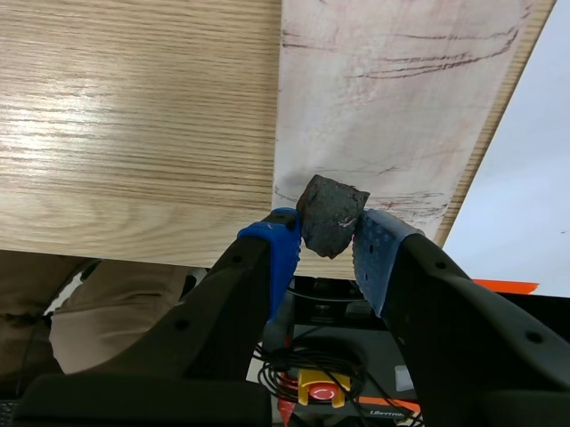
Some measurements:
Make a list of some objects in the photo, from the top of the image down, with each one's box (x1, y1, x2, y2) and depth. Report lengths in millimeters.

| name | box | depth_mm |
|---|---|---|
| white paper sheet | [444, 0, 570, 297] | 139 |
| red emergency stop button | [309, 383, 338, 400] | 455 |

